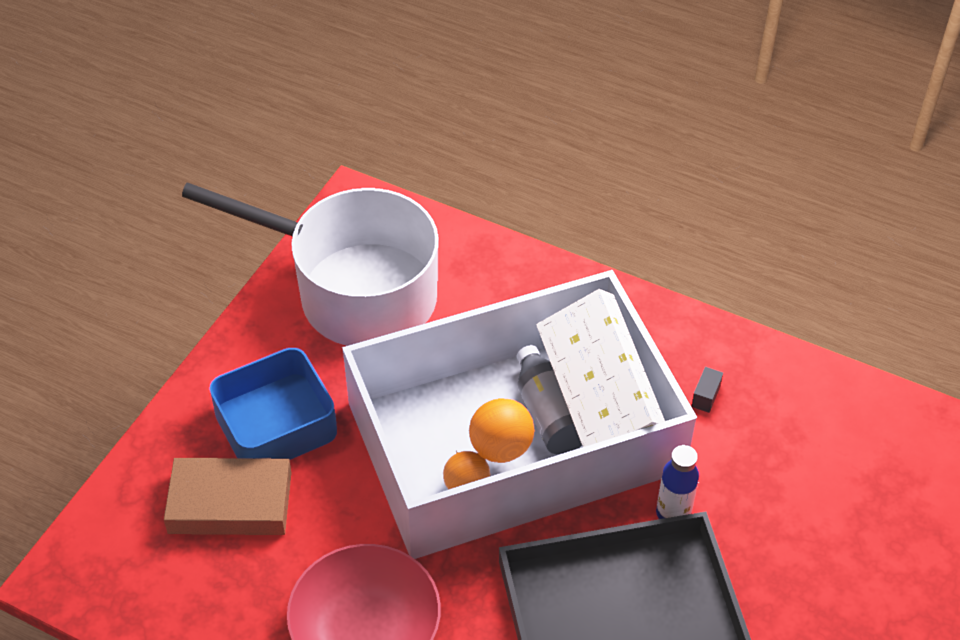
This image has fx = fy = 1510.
From where the picture was taken, the pot near <354, 260> is about 220 cm away.
A straight line from the block near <707, 389> to the box near <599, 369> would be 19 cm long.
Taking depth into account, the pot near <354, 260> and the bin near <274, 407> are 28 cm apart.
The range from the camera to the box near <599, 369> is 192 cm.
The front-to-back separation from the block near <707, 389> back to pixel <745, 186> is 119 cm.
In this photo, of the bin near <274, 407> and pixel <470, 207>, the more distant one is pixel <470, 207>.
The camera's distance to pixel <351, 602> comes out to 185 cm.
